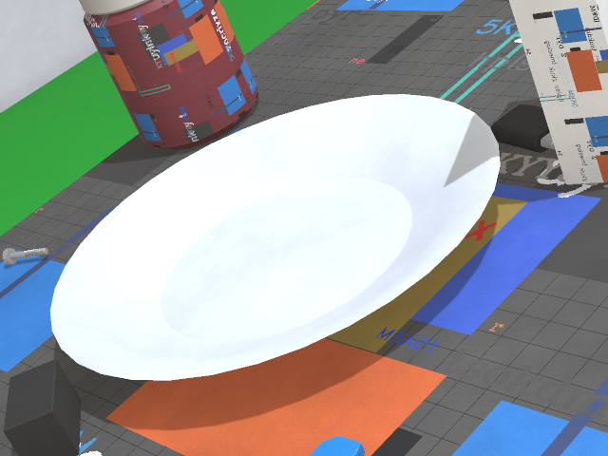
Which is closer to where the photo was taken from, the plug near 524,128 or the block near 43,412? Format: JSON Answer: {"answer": "block"}
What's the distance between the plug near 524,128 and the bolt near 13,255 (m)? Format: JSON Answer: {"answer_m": 0.300}
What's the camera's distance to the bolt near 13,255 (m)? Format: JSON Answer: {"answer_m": 0.701}
